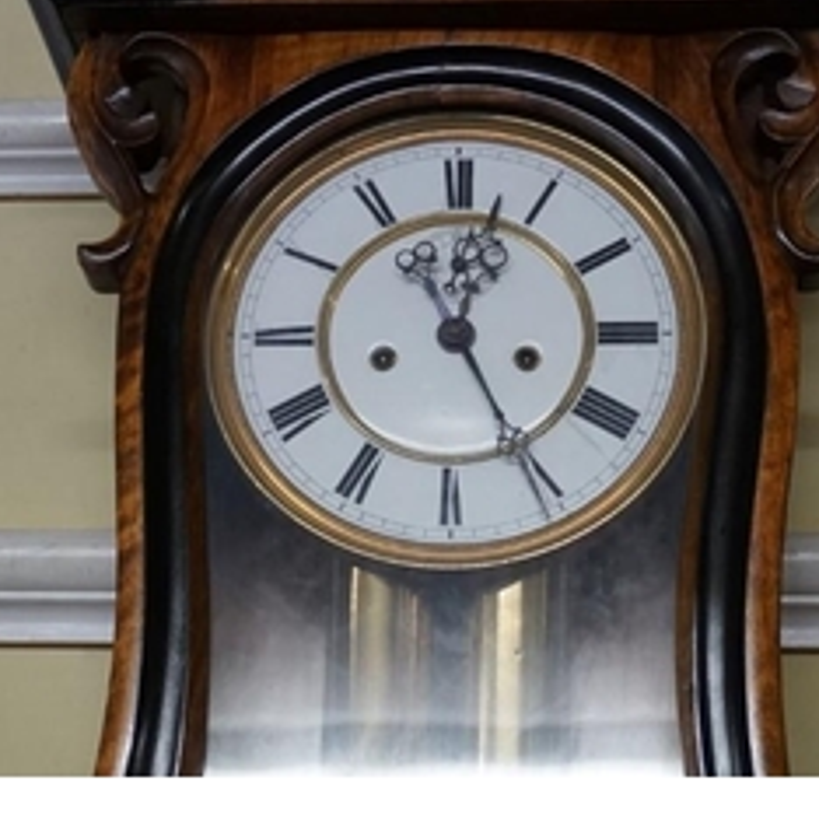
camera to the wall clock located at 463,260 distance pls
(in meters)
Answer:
1.409 meters
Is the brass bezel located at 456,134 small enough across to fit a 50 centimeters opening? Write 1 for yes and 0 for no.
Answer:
1
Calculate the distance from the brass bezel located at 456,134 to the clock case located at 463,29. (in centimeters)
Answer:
4.3 centimeters
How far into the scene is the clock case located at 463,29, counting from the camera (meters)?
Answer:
1.427 meters
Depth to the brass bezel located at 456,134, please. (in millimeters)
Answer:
1426 millimeters
